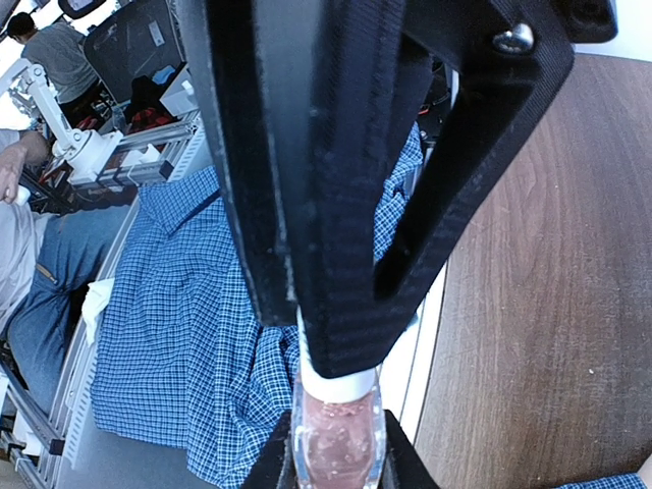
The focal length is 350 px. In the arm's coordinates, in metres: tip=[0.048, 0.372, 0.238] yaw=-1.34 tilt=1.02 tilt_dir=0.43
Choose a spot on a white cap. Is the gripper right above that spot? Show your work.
White cap: pixel (344, 389)
Where the gripper would land: (336, 427)
Error right in the image ≈ 0.013 m
Error up in the image ≈ 0.006 m
Image right, in the arm's axes = (cos(yaw), sin(yaw)) = (cos(-1.34), sin(-1.34)) = (0.229, -0.973)
Image up, in the arm's axes = (-sin(yaw), cos(yaw)) = (0.973, 0.229)
Move = error right × image right + error up × image up = 0.013 × (0.229, -0.973) + 0.006 × (0.973, 0.229) = (0.009, -0.011) m
New position = tip + move = (0.048, 0.372) + (0.009, -0.011) = (0.057, 0.361) m
Distance to move = √(0.009² + (-0.011)²) = 0.014 m
Lined up (within 0.02 m)? 0.014 < 0.02, so yes
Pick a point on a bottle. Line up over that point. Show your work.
Bottle: pixel (338, 417)
Where the gripper would land: (336, 427)
Error right in the image ≈ 0.010 m
Error up in the image ≈ 0.001 m
Image right, in the arm's axes = (cos(yaw), sin(yaw)) = (cos(-1.34), sin(-1.34)) = (0.229, -0.973)
Image up, in the arm's axes = (-sin(yaw), cos(yaw)) = (0.973, 0.229)
Move = error right × image right + error up × image up = 0.010 × (0.229, -0.973) + 0.001 × (0.973, 0.229) = (0.003, -0.010) m
New position = tip + move = (0.048, 0.372) + (0.003, -0.010) = (0.051, 0.362) m
Distance to move = √(0.003² + (-0.010)²) = 0.010 m
Lined up to begin with (within 0.02 m)? 0.010 < 0.02, so yes
